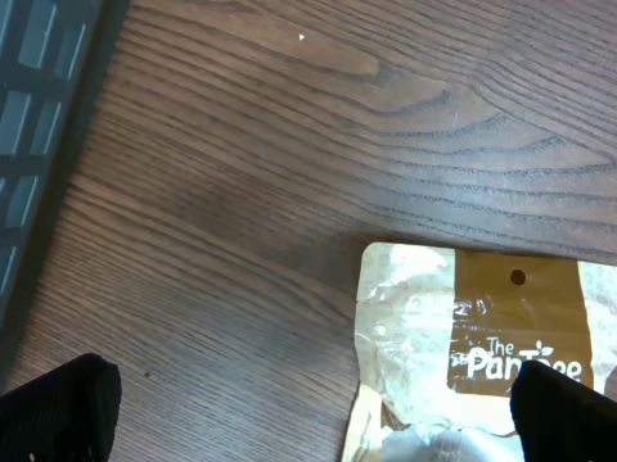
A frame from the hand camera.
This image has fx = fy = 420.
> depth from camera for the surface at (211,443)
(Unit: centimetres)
About 25.5 centimetres
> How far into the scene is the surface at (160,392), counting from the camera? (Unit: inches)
About 10.0 inches
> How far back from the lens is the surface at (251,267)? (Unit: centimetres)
About 24.0 centimetres
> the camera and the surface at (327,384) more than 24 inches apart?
No
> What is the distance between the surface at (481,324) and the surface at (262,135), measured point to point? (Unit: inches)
About 5.8 inches
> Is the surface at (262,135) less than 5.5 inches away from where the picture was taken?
No
